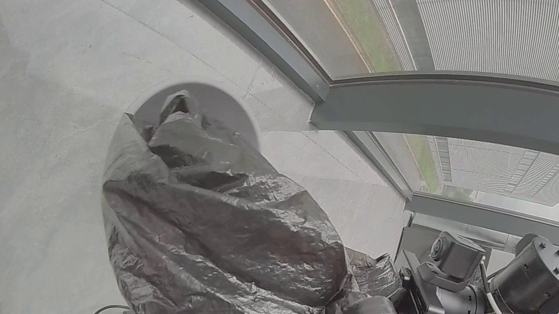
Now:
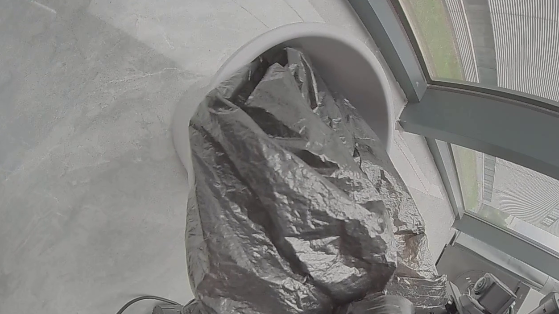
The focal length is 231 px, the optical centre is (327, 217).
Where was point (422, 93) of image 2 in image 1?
[325, 94]
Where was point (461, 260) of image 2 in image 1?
[423, 239]
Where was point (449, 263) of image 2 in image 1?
[410, 244]
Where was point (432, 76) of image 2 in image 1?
[334, 76]
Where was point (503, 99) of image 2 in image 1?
[395, 82]
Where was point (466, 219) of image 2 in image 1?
[417, 199]
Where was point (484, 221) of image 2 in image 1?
[437, 198]
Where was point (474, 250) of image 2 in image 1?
[432, 227]
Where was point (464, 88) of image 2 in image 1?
[360, 80]
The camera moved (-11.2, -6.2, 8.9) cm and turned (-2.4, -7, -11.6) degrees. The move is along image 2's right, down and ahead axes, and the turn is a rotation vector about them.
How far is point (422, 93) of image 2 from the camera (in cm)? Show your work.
Same point in image 1: (325, 94)
Lens distortion: too large to triangulate
Estimated depth: about 59.9 cm
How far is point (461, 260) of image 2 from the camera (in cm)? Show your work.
Same point in image 1: (423, 239)
Lens distortion: too large to triangulate
Estimated depth: about 174.7 cm
